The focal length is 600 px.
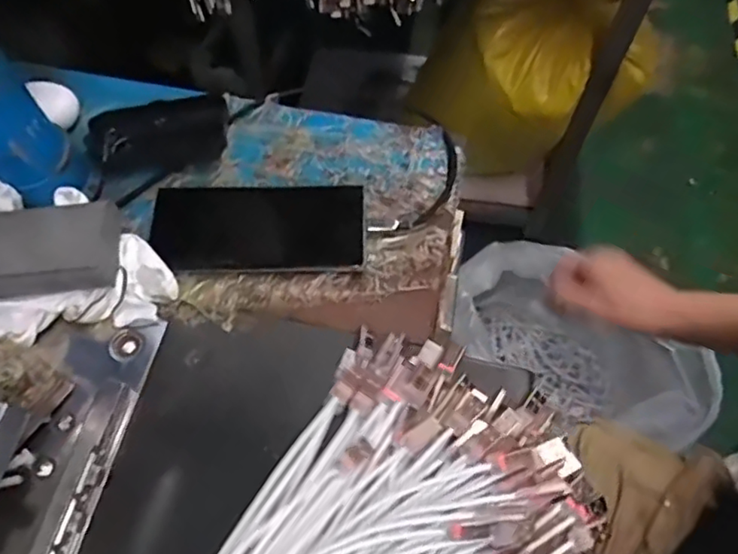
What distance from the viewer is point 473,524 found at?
0.338 meters

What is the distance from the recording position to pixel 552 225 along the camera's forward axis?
1.342 metres

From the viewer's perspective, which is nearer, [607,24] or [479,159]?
[607,24]

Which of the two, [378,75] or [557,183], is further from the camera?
[378,75]

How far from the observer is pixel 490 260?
875mm

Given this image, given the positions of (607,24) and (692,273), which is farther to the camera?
(692,273)

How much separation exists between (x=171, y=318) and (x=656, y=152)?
1394 mm

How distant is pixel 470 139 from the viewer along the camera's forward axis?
3.971 ft

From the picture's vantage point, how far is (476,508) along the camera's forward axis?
1.132 feet

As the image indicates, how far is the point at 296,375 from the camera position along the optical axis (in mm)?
418

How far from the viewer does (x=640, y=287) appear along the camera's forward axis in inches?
22.89

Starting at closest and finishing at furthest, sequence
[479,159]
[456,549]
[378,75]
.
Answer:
[456,549]
[479,159]
[378,75]

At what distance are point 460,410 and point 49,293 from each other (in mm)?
286

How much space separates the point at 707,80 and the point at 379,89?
876mm

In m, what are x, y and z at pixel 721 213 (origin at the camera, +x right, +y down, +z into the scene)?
(0.805, -0.145, 1.364)

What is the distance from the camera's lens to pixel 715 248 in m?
1.337

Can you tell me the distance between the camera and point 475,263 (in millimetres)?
889

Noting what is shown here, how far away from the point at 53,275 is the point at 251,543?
21.2cm

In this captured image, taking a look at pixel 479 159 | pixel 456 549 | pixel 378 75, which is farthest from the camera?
pixel 378 75

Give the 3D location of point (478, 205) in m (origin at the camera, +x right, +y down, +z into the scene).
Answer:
(0.243, -0.157, 1.323)

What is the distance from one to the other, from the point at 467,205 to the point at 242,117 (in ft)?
2.898

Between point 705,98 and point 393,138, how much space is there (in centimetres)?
147.0

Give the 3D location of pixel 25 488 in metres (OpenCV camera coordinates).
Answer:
(-0.216, 0.133, 0.377)
